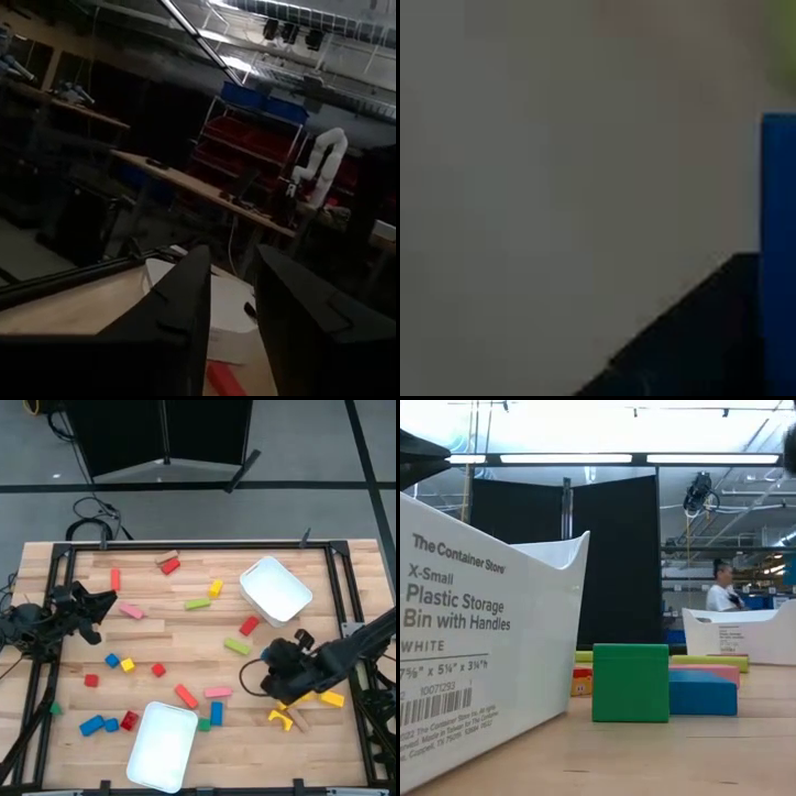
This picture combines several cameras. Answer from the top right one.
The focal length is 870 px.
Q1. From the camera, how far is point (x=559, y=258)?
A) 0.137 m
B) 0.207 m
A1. B) 0.207 m

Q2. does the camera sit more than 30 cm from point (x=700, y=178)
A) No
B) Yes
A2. A) No

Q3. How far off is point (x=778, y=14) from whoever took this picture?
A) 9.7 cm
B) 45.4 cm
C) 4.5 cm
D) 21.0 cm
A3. D) 21.0 cm

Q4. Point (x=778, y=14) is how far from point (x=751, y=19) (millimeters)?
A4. 7 mm

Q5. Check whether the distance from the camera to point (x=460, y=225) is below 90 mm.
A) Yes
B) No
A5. B) No

